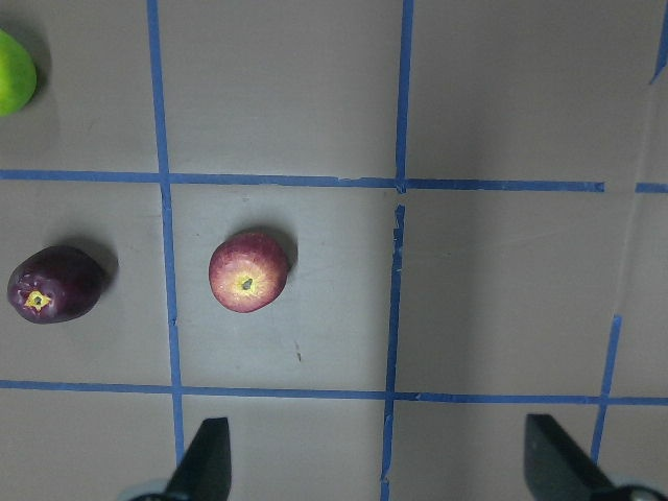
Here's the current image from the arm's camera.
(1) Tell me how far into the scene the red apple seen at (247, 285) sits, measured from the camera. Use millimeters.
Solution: 453 mm
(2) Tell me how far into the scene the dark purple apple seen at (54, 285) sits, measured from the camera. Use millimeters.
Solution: 442 mm
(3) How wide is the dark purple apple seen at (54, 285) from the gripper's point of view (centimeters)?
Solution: 8.0 cm
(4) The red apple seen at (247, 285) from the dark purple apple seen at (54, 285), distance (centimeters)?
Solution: 17.5 cm
